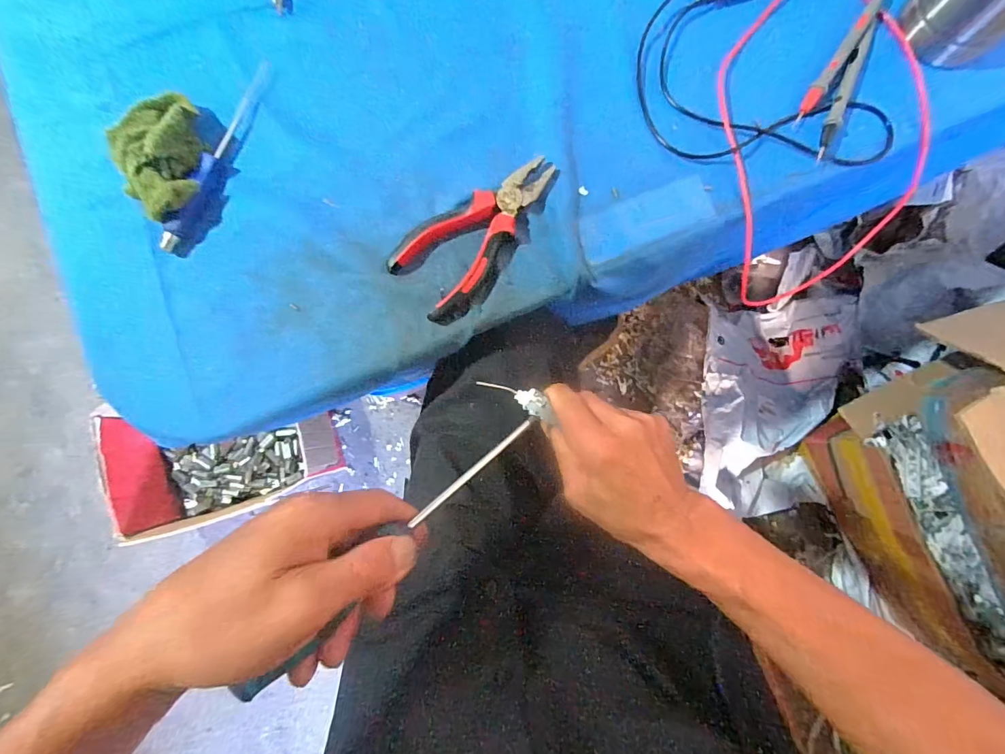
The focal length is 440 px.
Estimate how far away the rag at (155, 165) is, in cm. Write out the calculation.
Edges: (162, 94), (162, 222)
Actual span across the view ≈ 11.1 cm
Span in the image = 222 - 94 = 128 px
Depth = focal length · actual span / span in the image = 440 · 11.1 / 128 = 38.2 cm
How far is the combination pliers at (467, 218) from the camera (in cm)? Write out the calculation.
Edges: (394, 275), (555, 165)
Actual span across the view ≈ 16.3 cm
Span in the image = √((555 - 394)² + (275 - 165)²) = 195 px
Depth = focal length · actual span / span in the image = 440 · 16.3 / 195 = 36.8 cm
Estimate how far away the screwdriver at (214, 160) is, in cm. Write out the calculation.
Edges: (272, 71), (163, 251)
Actual span across the view ≈ 18.6 cm
Span in the image = √((272 - 163)² + (251 - 71)²) = 210 px
Depth = focal length · actual span / span in the image = 440 · 18.6 / 210 = 39.0 cm
